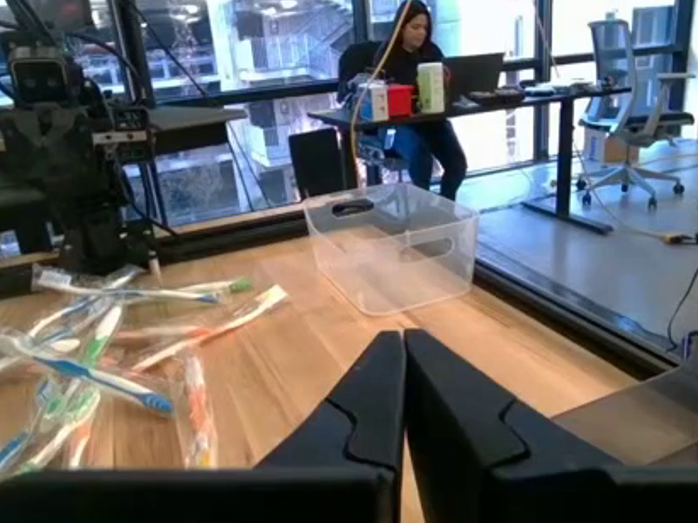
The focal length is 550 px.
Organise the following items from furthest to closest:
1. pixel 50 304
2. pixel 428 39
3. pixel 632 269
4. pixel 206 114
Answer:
1. pixel 428 39
2. pixel 632 269
3. pixel 206 114
4. pixel 50 304

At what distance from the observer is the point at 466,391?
0.076 metres

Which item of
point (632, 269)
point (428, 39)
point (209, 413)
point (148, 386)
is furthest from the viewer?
point (428, 39)

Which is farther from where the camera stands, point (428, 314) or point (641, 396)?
point (428, 314)

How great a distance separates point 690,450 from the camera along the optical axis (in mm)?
328

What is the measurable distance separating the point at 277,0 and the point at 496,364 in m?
3.672

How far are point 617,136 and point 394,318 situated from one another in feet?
11.265

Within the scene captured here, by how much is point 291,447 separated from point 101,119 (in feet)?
1.833

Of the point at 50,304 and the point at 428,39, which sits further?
the point at 428,39

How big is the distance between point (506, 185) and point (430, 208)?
3.543 m

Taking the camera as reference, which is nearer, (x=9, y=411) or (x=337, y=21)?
(x=9, y=411)

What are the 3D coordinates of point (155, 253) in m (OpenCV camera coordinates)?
(-0.251, -0.010, 0.716)

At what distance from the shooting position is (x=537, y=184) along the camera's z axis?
3967 mm

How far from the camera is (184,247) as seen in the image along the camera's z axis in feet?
2.508

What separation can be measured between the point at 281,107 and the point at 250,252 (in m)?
3.232

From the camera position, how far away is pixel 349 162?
8.881ft

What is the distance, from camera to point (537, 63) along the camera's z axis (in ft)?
14.069

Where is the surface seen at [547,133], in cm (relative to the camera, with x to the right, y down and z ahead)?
(158.2, -102.1, 431.8)

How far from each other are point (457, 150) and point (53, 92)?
286.1cm

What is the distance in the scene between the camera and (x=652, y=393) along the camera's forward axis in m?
0.310

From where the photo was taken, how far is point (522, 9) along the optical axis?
13.494 feet

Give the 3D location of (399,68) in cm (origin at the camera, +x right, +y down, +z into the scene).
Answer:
(27.1, -102.2, 288.4)

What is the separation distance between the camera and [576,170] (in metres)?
3.753
